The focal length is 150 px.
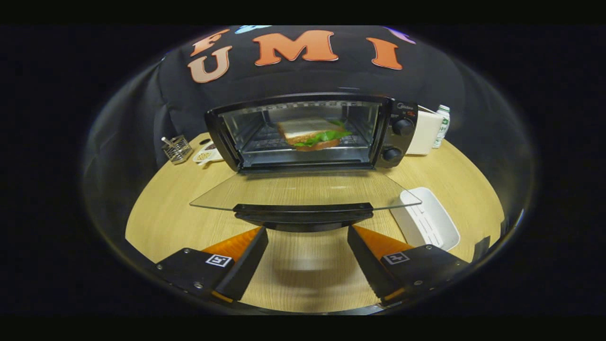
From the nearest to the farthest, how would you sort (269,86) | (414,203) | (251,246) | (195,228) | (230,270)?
(230,270) < (251,246) < (414,203) < (195,228) < (269,86)

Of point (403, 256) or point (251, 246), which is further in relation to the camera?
point (251, 246)

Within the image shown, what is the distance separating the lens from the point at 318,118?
33.4 cm

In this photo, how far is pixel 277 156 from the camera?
1.089ft

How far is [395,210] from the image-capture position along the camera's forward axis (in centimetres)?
21.7

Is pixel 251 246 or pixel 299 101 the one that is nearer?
pixel 251 246

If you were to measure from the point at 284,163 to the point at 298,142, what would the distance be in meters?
0.074

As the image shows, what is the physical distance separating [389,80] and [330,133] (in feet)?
1.718

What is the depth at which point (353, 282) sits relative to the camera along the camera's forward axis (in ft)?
0.513

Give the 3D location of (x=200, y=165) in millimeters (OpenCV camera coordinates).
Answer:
(-342, -43, 408)

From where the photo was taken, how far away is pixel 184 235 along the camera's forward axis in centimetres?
22.8

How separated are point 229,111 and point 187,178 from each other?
1.023ft

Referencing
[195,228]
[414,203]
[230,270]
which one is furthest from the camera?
[195,228]

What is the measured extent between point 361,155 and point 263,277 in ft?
1.005

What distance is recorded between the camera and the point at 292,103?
0.208m

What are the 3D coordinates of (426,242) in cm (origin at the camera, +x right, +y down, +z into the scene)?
(15.4, 9.7, 13.6)

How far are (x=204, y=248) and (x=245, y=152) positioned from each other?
0.791ft

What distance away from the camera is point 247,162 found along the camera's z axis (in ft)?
1.044

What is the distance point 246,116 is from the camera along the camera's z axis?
30.8cm

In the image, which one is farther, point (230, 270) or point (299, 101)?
point (299, 101)

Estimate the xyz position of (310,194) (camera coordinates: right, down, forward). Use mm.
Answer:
(5, 39, 286)

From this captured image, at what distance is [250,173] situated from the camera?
31.2 centimetres

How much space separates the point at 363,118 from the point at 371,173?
13.2 cm
